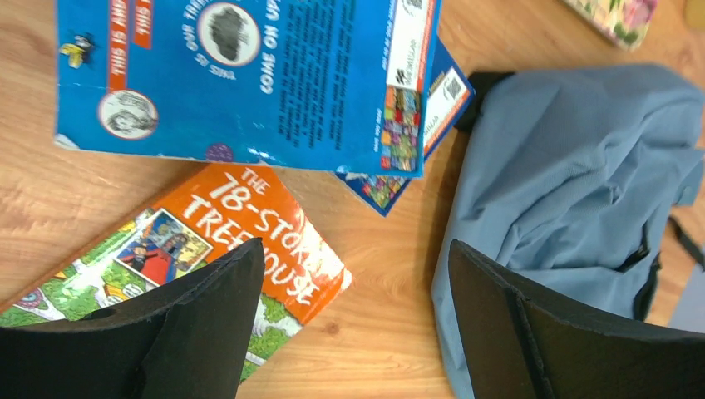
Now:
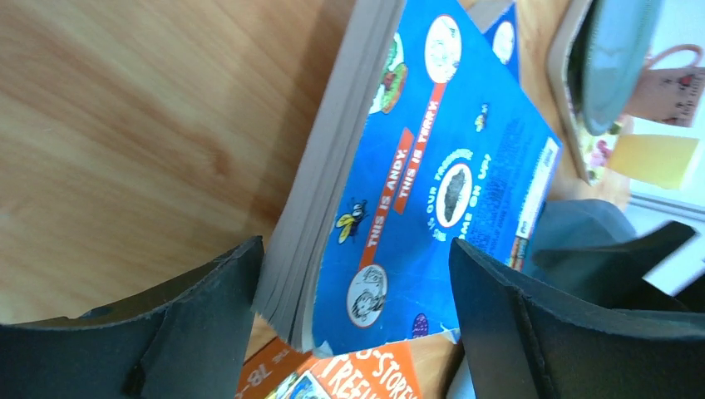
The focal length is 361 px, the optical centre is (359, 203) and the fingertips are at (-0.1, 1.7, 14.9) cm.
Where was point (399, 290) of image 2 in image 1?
[178, 118]
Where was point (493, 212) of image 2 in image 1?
[319, 55]
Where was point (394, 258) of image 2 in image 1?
[158, 88]
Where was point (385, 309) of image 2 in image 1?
[159, 130]
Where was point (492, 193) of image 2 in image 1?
[305, 34]
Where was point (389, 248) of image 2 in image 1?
[146, 79]
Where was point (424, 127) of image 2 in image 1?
out of view
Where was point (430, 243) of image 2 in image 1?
[208, 79]
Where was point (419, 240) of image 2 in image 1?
[189, 74]
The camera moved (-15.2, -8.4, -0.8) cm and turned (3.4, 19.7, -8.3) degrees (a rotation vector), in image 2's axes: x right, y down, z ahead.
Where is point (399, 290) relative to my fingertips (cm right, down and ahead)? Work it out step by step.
Match in image 1: (178, 118)
Lens distortion: small
Corrected for the turn = (178, 118) rotated by (-3.4, -19.7, 8.3) degrees = (6, 78)
Disparity in x = 6 - 399 = -393 px
Pixels from centre = 6 - 359 = -353 px
Depth = (focal length * move right - pixels from centre * move ahead) / disparity = (361 * (-15.2) - (-353) * (-0.8)) / (-393) = (-5487.2 - 282.4) / (-393) = -5769.6 / (-393) = 14.7 cm
Right of the camera = (x - centre x) * depth / focal length = (399 - 359) * 14.7 / 361 = 1.6 cm
Down from the camera = (y - centre y) * depth / focal length = (290 - 203) * 14.7 / 361 = 3.5 cm
Offset = (right, down, depth) - fingertips = (1.6, 3.5, 14.7) - (-0.1, 1.7, 14.9) = (1.7, 1.8, -0.2) cm
Between the fingers? yes
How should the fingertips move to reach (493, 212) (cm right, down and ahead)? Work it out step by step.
Match in image 1: (319, 55)
Lens distortion: small
Corrected for the turn = (319, 55) rotated by (-3.4, -19.7, 8.3) degrees = (209, 53)
Disparity in x = 209 - 493 = -284 px
Pixels from centre = 209 - 359 = -150 px
Depth = (focal length * move right - pixels from centre * move ahead) / disparity = (361 * (-15.2) - (-150) * (-0.8)) / (-284) = (-5487.2 - 120) / (-284) = -5607.2 / (-284) = 19.7 cm
Right of the camera = (x - centre x) * depth / focal length = (493 - 359) * 19.7 / 361 = 7.3 cm
Down from the camera = (y - centre y) * depth / focal length = (212 - 203) * 19.7 / 361 = 0.5 cm
Offset = (right, down, depth) - fingertips = (7.3, 0.5, 19.7) - (-0.1, 1.7, 14.9) = (7.4, -1.2, 4.8) cm
Between the fingers? no
